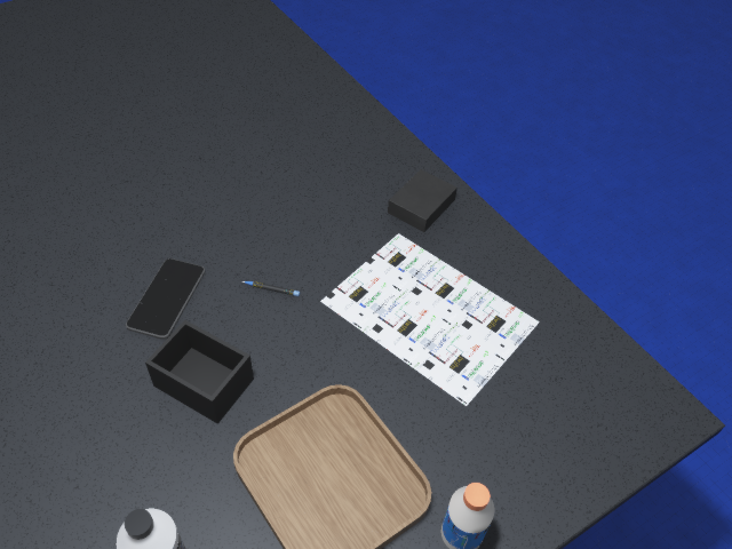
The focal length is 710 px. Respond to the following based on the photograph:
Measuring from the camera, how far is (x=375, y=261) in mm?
1254

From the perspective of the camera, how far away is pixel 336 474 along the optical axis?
995 mm

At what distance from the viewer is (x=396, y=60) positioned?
9.311 feet

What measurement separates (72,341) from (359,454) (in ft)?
1.615

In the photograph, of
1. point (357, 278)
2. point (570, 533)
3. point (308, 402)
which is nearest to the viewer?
point (570, 533)

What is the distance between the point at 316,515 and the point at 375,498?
0.084m

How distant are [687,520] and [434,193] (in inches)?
40.22

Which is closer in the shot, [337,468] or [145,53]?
[337,468]

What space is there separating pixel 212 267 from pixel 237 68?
593 millimetres

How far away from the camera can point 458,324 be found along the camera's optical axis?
1.173 metres

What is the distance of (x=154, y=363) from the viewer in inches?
40.82

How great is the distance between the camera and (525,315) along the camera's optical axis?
1192mm

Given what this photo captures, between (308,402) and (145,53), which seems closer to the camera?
(308,402)

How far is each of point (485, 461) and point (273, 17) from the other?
1.224 m

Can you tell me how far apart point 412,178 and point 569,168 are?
128.4 centimetres

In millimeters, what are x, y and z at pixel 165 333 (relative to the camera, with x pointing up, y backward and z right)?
(-94, -1127, -320)

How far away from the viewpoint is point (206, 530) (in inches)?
36.98

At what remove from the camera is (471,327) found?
3.839ft

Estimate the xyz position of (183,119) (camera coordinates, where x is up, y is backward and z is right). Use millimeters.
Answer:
(325, -1484, -383)

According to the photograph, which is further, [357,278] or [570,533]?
[357,278]

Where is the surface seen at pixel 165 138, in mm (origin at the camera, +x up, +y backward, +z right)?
(276, -1442, -409)

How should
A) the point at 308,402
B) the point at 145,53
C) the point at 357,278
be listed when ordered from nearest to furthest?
the point at 308,402 < the point at 357,278 < the point at 145,53

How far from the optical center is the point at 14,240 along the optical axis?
1.250 meters
